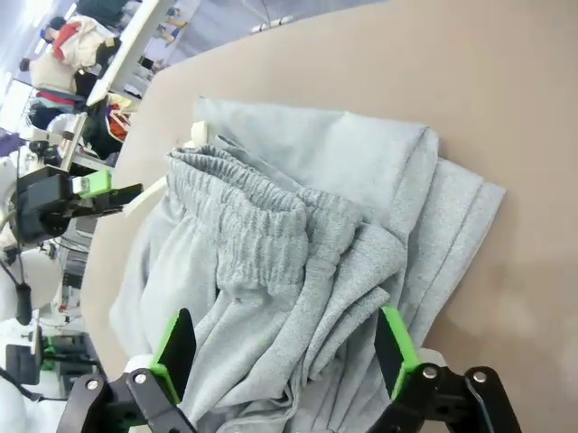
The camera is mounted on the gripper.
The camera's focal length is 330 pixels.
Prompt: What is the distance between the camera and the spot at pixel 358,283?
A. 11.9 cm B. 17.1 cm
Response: B. 17.1 cm

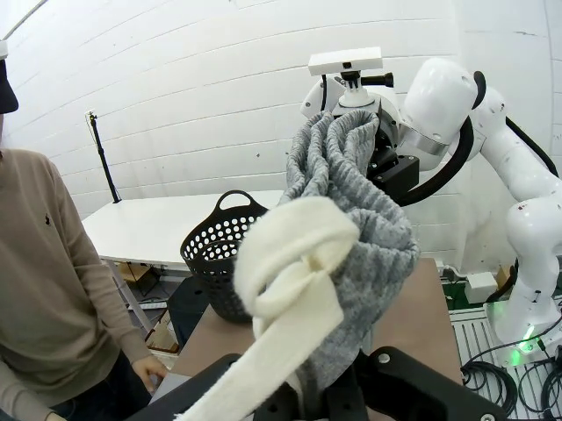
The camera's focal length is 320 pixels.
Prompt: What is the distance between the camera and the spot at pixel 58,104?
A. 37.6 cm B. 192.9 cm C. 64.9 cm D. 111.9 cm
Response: B. 192.9 cm

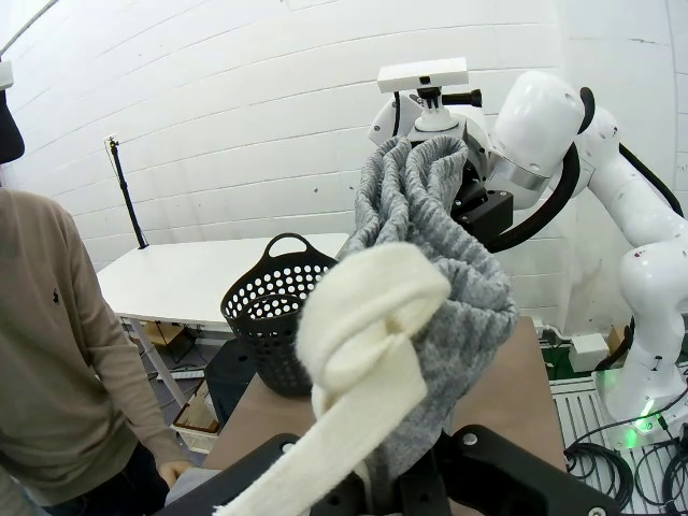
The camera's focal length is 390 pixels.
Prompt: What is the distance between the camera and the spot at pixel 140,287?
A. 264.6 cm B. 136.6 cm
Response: B. 136.6 cm

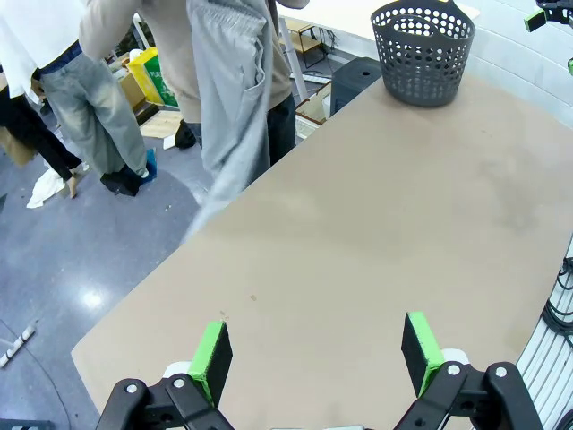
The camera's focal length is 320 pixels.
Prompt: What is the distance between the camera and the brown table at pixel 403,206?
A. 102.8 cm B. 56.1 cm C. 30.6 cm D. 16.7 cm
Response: B. 56.1 cm

